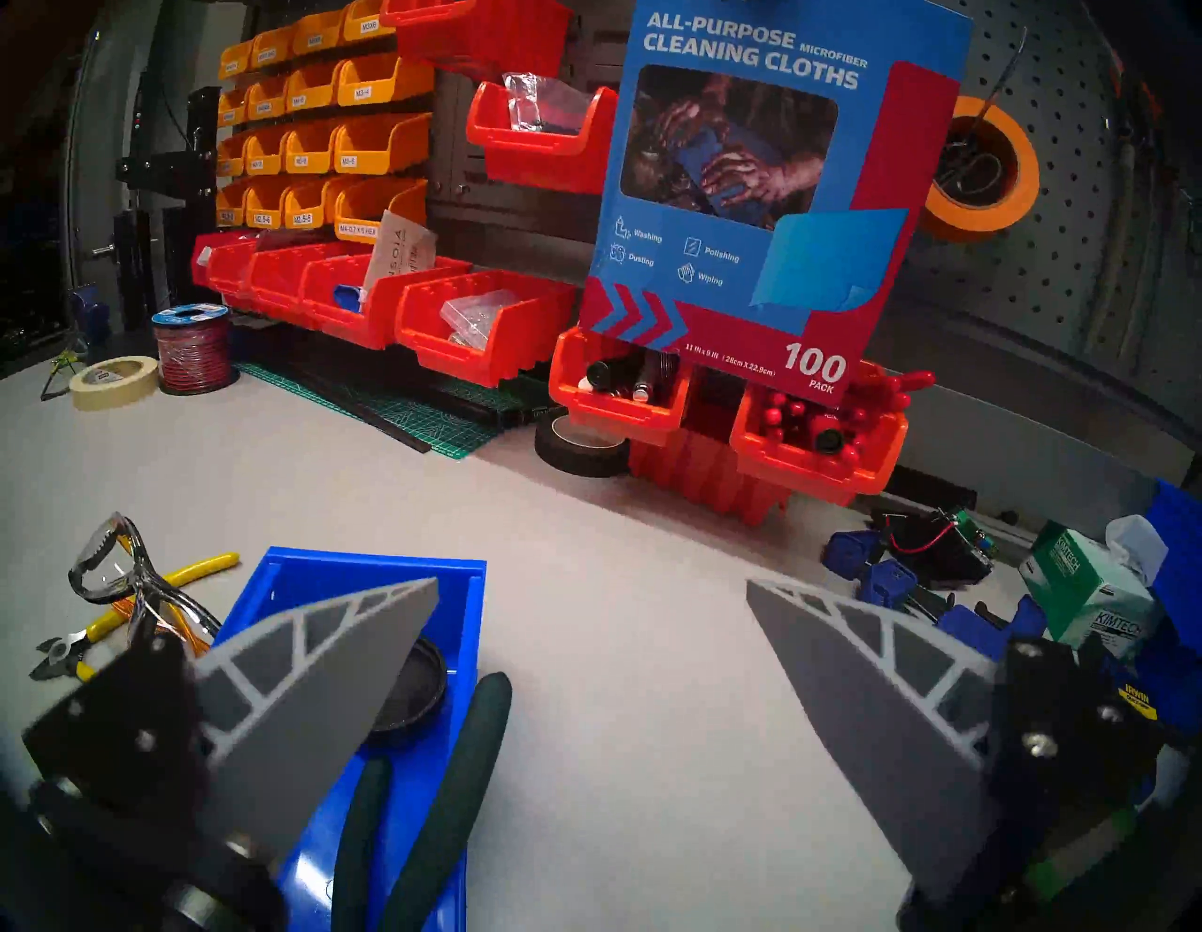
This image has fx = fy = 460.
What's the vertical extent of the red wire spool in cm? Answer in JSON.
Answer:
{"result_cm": 8.4}
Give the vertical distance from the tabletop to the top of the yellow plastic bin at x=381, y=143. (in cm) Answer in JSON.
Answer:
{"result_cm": 30.9}
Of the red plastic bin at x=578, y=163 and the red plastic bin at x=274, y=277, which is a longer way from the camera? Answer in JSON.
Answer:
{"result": "red plastic bin at x=274, y=277"}
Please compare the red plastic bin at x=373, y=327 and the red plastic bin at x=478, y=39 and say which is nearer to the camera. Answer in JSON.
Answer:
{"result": "red plastic bin at x=478, y=39"}
